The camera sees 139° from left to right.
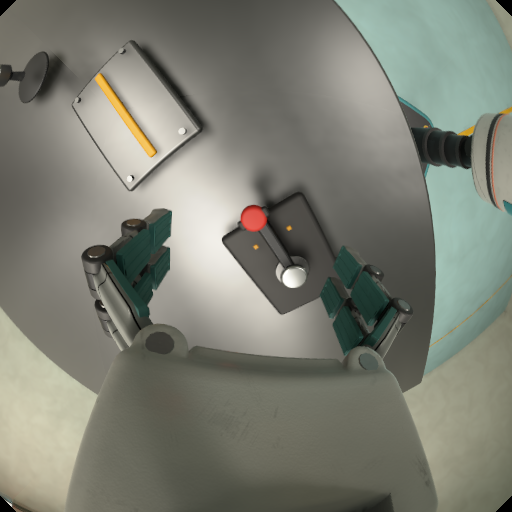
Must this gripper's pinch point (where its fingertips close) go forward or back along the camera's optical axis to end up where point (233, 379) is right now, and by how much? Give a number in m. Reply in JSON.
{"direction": "back", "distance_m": 0.107}

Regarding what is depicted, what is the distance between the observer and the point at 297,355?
1.452 feet

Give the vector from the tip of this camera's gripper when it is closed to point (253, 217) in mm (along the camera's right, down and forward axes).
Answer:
(-1, -40, 64)

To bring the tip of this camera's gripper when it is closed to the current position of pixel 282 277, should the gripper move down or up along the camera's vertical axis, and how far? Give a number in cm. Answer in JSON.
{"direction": "down", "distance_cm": 2.6}

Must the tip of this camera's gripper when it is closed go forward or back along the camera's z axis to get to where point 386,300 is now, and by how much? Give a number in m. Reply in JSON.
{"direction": "back", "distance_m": 0.057}

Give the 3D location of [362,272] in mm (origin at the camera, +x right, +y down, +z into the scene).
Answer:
(64, 10, 116)

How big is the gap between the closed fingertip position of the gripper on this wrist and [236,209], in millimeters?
142

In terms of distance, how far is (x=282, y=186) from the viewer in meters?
0.26

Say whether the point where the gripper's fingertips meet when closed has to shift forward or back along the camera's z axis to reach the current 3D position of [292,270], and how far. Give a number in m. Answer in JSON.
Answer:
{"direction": "forward", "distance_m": 0.110}

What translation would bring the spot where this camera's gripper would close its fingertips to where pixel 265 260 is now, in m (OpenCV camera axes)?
(0.015, 0.005, 0.138)

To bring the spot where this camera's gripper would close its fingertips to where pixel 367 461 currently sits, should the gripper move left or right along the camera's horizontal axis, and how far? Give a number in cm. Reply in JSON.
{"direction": "right", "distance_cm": 2.6}

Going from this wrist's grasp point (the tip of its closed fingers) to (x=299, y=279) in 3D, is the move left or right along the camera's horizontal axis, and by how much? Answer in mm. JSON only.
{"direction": "right", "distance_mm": 57}

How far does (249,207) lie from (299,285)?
12.4 centimetres

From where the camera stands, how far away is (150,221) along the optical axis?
10.7cm

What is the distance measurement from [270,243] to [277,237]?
0.01m

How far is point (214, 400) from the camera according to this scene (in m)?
0.04

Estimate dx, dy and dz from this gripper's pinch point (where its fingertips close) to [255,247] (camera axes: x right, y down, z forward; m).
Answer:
(0.001, -0.012, 0.123)

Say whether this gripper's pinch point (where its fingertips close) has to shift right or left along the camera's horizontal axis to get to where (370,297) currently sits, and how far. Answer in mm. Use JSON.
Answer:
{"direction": "right", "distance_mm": 65}

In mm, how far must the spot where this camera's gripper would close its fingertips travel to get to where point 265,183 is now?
143
